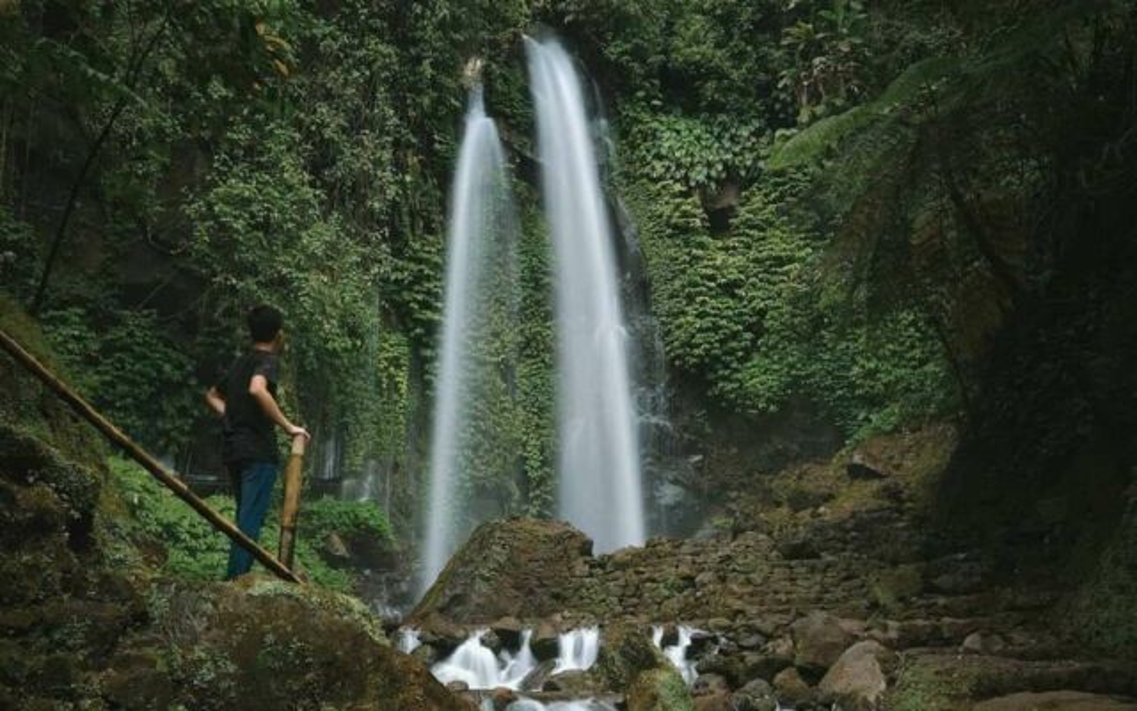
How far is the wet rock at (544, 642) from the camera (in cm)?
833.6
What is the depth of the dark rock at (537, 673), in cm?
776.2
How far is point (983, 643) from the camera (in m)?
6.379
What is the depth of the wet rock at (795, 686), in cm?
636.3
